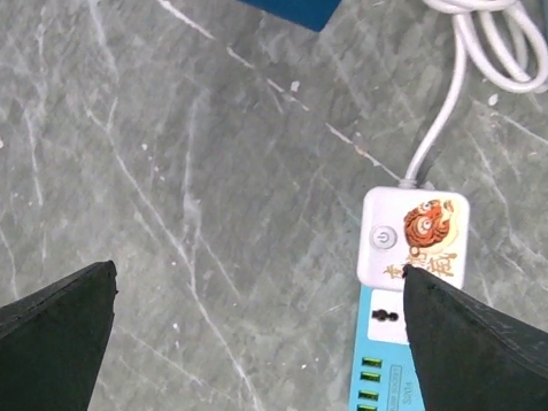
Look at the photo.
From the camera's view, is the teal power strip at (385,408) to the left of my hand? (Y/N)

N

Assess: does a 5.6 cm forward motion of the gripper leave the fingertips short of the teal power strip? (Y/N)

N

